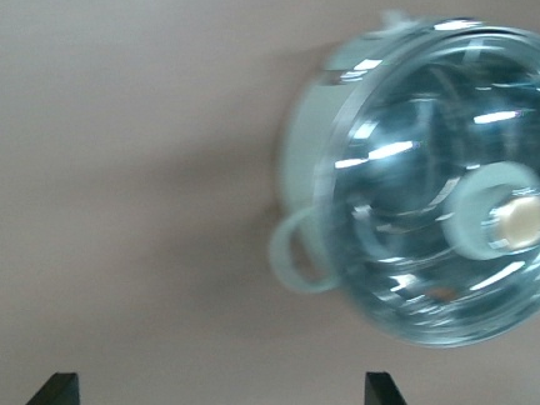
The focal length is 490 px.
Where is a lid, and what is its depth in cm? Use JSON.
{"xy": [463, 194], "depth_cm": 32.6}
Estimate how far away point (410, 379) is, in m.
0.574
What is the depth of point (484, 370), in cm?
59.0
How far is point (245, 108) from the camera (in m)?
0.451
